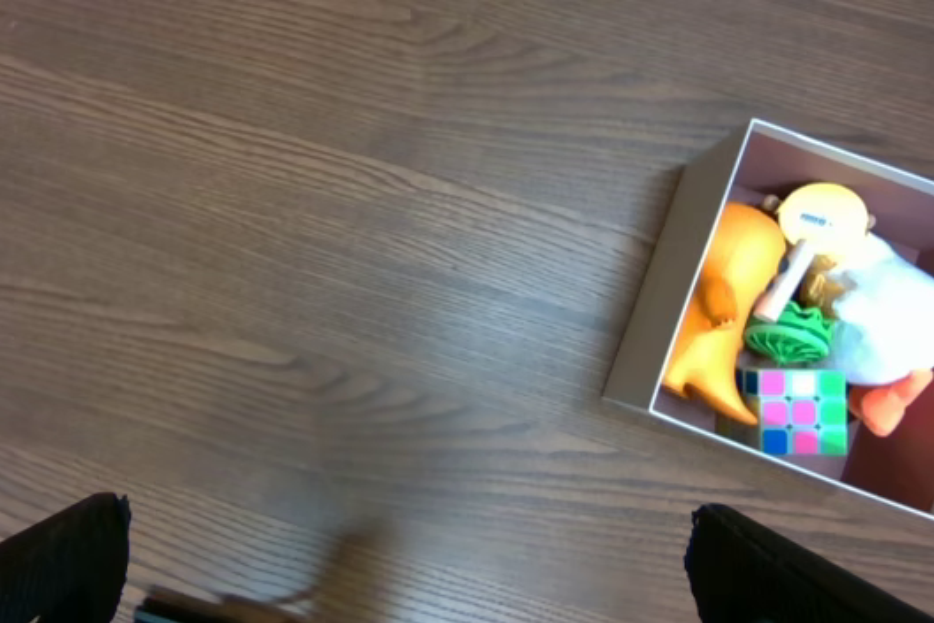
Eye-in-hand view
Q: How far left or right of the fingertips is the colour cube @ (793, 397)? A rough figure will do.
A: Maybe 0.25 metres to the right.
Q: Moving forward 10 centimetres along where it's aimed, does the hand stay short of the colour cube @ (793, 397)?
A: Yes.
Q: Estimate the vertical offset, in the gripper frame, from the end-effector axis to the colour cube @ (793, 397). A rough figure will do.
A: Shift 0.14 metres down.
